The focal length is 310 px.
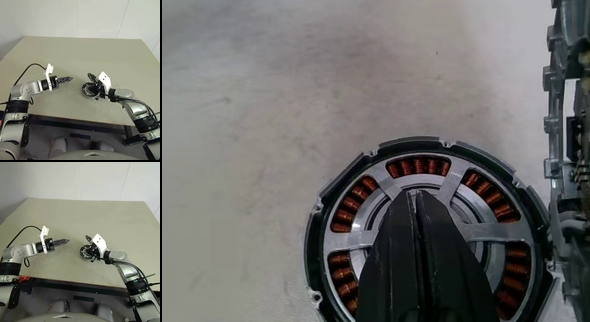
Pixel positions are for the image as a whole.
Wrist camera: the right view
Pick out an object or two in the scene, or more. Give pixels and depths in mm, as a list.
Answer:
- spoked rotor (451,181): 116 mm
- motor housing (326,225): 107 mm

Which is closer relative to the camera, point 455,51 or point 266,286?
point 266,286

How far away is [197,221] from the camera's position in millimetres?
139

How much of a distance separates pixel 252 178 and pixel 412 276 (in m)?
0.11

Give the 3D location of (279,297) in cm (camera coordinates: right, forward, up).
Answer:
(-3.8, 11.9, -5.3)

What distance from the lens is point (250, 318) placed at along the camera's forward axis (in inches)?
4.51

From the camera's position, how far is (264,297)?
119mm

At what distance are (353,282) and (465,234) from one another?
41 mm

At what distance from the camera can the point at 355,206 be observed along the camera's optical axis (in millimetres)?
112

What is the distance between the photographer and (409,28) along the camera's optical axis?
8.77 inches

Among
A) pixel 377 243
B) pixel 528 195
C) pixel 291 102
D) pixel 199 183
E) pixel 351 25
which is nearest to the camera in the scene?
pixel 377 243

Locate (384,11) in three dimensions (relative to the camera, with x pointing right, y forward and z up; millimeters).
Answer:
(7, 237, 118)

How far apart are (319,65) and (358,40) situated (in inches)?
1.43

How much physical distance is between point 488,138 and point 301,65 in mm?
131

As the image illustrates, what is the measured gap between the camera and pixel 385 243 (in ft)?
0.24

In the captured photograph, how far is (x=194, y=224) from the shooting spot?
138 millimetres

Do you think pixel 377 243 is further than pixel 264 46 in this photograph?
No

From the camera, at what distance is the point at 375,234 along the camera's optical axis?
0.10 metres
